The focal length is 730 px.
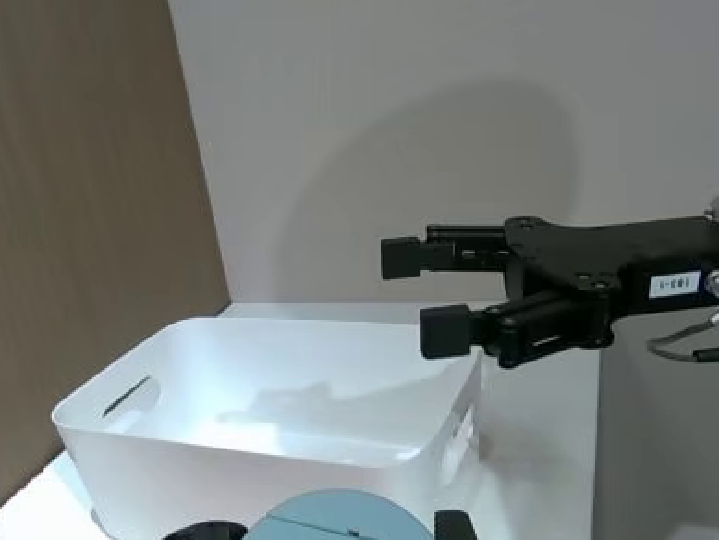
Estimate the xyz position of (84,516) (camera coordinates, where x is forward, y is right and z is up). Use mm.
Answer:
(588, -232, -208)

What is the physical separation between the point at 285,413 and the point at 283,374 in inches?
1.59

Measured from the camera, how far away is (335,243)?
92.4cm

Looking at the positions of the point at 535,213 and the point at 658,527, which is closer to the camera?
the point at 535,213

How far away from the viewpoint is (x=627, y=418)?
93.3 cm

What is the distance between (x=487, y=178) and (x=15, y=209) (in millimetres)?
501

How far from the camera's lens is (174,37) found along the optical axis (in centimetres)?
88.9

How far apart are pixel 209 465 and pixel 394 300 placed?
0.493 m

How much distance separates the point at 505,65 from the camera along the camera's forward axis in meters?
0.795

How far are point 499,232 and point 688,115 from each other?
520 mm

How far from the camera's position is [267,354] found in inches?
26.08

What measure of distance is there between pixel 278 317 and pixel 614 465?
480 mm

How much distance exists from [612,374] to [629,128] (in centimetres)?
30.6

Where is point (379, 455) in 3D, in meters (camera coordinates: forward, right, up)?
(0.638, 0.017, -0.164)

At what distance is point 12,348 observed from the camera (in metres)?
0.636

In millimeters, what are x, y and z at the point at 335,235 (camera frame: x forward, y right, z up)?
(921, -31, 42)

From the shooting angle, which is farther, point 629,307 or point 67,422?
point 67,422

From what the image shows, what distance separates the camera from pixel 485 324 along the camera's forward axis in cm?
26.9

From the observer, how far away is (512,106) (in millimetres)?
809

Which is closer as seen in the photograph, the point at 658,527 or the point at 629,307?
the point at 629,307

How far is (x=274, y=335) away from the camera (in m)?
0.653

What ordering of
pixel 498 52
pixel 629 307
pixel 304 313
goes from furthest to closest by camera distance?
pixel 304 313
pixel 498 52
pixel 629 307

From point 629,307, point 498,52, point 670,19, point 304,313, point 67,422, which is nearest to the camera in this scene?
point 629,307
